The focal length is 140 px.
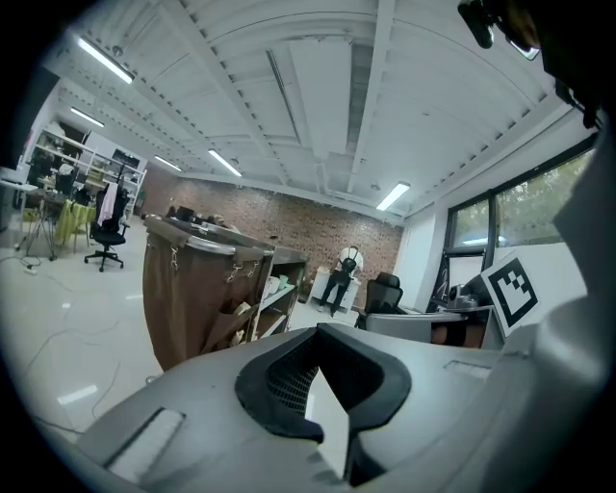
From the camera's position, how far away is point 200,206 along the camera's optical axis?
3.955 metres

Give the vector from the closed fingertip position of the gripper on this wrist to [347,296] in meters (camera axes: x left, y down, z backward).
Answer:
(-0.799, 0.989, -2.869)

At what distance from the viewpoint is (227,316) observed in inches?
13.15

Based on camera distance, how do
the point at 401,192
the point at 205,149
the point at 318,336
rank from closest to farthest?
the point at 318,336
the point at 401,192
the point at 205,149

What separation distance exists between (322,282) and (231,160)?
3444 millimetres

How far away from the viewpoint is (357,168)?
2.264 metres

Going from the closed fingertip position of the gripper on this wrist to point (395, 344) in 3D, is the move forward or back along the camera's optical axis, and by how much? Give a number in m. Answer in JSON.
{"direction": "back", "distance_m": 0.045}

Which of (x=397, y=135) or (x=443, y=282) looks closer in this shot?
(x=397, y=135)

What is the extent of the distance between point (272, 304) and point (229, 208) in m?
3.676

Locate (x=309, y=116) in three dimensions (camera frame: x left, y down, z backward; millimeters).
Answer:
(10, -1480, -1302)

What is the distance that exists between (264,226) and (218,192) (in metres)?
2.094

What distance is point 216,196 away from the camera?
155.21 inches

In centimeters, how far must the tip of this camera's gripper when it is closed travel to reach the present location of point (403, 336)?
8.7

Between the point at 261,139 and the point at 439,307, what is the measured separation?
430.7 cm

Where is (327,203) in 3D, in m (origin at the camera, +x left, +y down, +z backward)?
(-0.440, -1.114, -3.572)

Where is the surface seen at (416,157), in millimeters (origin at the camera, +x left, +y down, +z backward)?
(-1557, -1329, -1654)

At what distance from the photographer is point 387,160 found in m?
1.972

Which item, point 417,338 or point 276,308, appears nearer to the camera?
point 417,338

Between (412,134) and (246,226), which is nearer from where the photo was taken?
(412,134)

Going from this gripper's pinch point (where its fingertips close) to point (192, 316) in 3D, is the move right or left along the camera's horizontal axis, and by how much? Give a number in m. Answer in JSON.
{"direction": "left", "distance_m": 0.305}

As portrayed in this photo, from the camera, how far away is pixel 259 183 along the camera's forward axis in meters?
3.850

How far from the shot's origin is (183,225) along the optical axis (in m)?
0.517

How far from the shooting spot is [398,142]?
154.5cm

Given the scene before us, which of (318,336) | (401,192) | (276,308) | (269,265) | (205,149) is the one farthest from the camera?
(205,149)

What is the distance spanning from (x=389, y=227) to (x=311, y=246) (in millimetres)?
2036

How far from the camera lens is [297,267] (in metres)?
1.251

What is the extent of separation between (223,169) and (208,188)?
809mm
